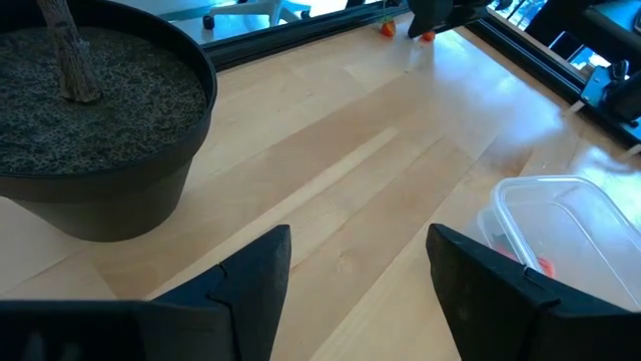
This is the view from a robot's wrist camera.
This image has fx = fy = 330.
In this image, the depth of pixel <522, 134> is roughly 45.2 centimetres.
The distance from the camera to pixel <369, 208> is 29.1 centimetres.
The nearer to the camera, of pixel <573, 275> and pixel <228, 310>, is pixel <228, 310>.
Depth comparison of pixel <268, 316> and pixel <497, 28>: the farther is pixel <497, 28>.
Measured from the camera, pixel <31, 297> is 17.9 centimetres away.
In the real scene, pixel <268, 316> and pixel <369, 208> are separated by 21.1 centimetres, point to point.
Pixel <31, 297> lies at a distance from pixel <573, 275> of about 39.5 centimetres.
